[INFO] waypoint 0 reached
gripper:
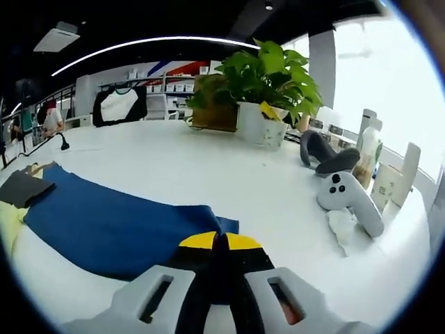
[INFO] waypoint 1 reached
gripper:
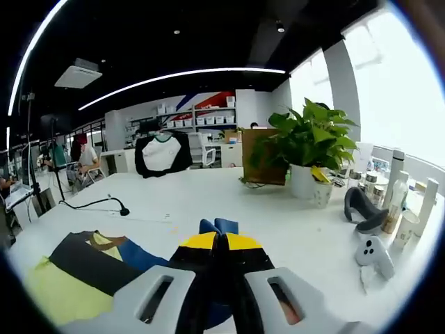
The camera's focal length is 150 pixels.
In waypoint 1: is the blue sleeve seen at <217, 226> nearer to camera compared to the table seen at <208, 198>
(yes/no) yes
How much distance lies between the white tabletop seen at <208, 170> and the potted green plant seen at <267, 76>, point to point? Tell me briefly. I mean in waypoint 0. They're about 31.6 cm apart.
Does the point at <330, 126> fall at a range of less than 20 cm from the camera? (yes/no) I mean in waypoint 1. no
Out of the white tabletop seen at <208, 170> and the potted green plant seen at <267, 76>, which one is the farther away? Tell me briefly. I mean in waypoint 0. My answer is the potted green plant.
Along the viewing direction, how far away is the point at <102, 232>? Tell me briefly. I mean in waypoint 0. Maybe 9.3 cm.
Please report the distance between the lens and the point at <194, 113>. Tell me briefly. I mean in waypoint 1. It's 485.6 cm away.
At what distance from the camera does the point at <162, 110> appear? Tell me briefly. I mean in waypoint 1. Close to 482.3 cm.
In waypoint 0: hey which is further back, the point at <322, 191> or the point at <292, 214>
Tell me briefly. The point at <322, 191> sits farther back.
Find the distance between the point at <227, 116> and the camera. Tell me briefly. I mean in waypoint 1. Close to 486.0 cm.
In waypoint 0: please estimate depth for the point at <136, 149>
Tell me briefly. It's roughly 31.4 cm from the lens.
